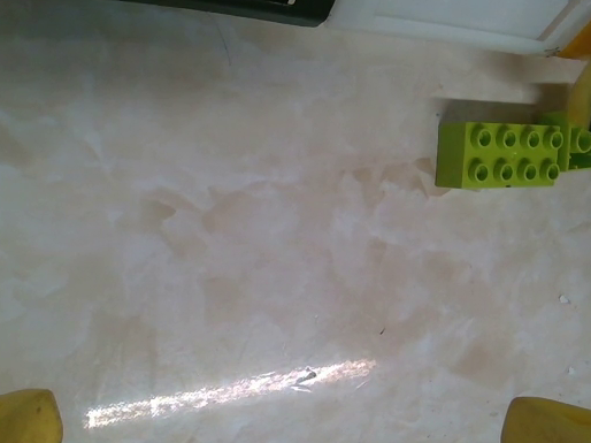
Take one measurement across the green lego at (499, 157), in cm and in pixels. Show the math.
Actual size ~ 3.1 cm
Edge pixels: (499, 123), (499, 186)
Size in pixels = 186 - 123 = 63 px
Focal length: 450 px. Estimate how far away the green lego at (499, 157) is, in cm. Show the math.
Depth = focal length * actual size / size in pixels = 450 * 3.1 / 63 = 22.1 cm
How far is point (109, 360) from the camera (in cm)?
18.9
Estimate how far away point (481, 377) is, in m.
0.27
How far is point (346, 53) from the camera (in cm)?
20.4
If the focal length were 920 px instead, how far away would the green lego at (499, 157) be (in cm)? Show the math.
Depth = focal length * actual size / size in pixels = 920 * 3.1 / 63 = 45.3 cm
